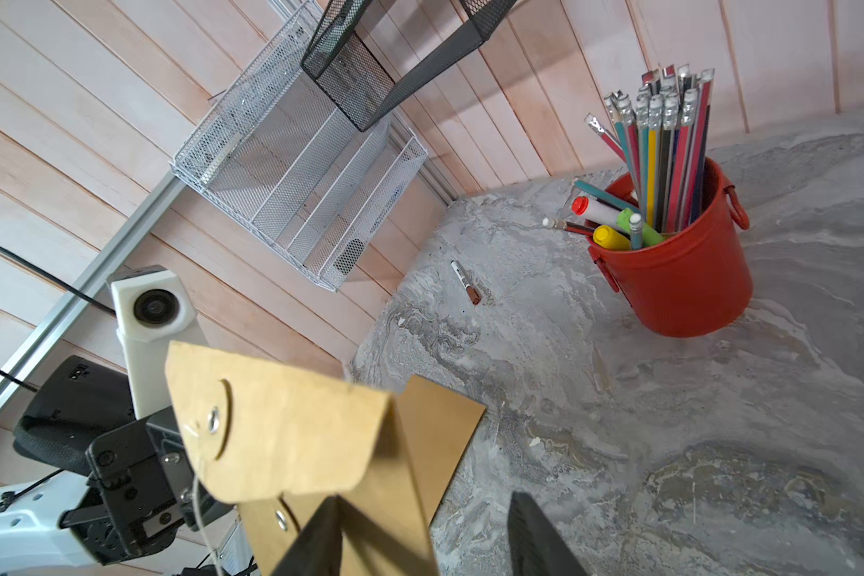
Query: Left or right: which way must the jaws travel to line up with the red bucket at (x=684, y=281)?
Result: right
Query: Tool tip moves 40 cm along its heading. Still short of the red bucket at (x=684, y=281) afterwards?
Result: No.
